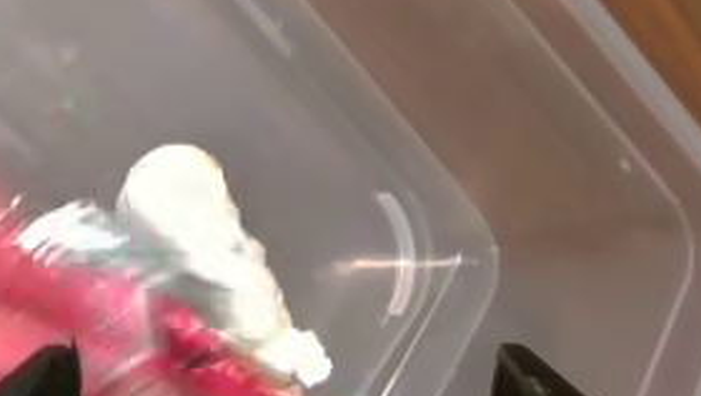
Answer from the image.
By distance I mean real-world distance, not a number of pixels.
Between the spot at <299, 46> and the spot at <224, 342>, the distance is 10.2 cm.
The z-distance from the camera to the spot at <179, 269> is 21.8 cm.
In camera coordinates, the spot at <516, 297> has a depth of 28.8 cm.
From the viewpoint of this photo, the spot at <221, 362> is 21.5 cm away.
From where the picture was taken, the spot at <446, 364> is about 28.4 cm away.
